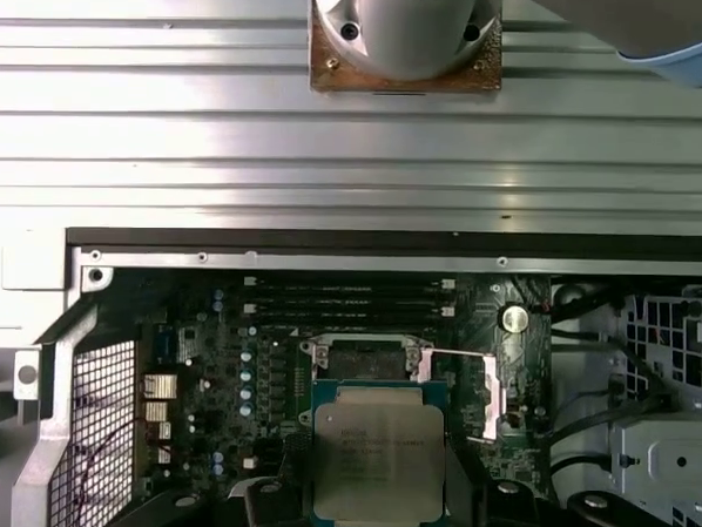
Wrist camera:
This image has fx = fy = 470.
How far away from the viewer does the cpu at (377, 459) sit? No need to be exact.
It's roughly 6 in from the lens.
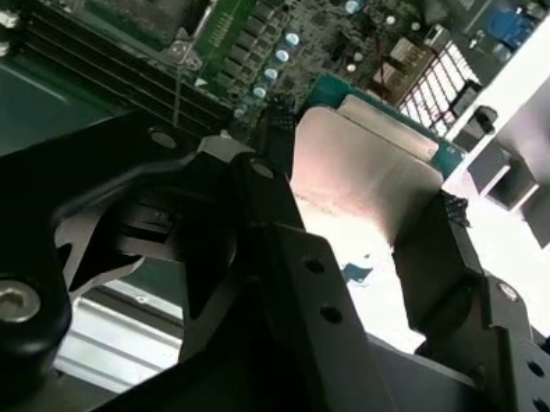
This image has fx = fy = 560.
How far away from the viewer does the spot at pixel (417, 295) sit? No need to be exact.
It's roughly 5 in from the lens.
